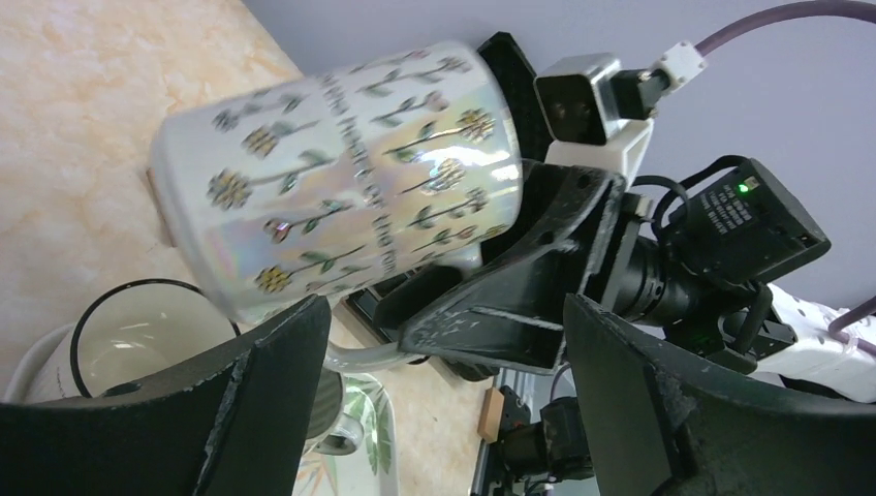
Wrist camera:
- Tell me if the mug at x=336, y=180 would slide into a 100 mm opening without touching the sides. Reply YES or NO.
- YES.
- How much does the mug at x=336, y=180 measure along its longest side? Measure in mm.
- Roughly 118 mm.
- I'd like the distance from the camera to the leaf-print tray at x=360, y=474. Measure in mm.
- Roughly 420 mm.
